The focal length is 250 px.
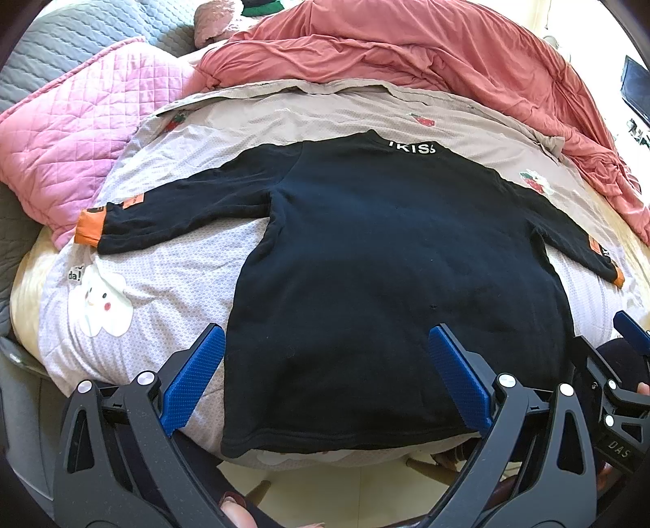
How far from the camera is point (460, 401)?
0.075m

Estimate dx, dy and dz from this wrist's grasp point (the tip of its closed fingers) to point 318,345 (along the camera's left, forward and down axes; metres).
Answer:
(0.004, 0.069, 0.036)

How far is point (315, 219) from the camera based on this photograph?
0.921 ft

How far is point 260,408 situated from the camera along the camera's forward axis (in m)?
0.172

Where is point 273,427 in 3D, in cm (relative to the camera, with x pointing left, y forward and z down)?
(4.3, 17.4, 14.1)

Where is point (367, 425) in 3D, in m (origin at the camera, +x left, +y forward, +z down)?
(-0.036, 0.175, 0.139)

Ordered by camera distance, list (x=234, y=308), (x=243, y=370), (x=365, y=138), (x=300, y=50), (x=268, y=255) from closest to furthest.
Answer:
(x=243, y=370) → (x=234, y=308) → (x=268, y=255) → (x=365, y=138) → (x=300, y=50)

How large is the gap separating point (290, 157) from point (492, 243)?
1.033ft

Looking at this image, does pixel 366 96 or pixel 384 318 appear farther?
pixel 366 96

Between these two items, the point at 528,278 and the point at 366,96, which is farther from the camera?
the point at 366,96

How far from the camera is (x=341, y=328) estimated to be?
0.209 m

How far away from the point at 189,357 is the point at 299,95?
0.622m

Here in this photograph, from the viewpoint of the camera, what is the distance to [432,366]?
194 millimetres

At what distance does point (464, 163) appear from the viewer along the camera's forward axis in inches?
15.05

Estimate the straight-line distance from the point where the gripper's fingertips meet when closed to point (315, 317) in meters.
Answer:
0.084

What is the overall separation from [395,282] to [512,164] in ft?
1.517

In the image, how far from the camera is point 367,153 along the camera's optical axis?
372 mm

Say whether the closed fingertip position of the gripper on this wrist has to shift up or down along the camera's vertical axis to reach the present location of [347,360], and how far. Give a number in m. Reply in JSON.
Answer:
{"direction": "down", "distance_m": 0.049}

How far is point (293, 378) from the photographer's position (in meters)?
0.186

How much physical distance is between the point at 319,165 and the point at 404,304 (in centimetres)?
23.1

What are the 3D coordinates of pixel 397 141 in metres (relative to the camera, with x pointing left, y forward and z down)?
(-0.137, 0.419, -0.221)

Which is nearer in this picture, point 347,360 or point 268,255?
point 347,360

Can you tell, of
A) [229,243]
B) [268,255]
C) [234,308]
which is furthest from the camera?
[229,243]

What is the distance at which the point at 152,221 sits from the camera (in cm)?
28.0

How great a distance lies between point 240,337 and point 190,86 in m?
0.740

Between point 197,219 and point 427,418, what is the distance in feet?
1.073

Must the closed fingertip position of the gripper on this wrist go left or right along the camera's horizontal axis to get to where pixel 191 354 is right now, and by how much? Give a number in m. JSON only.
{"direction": "left", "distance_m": 0.052}
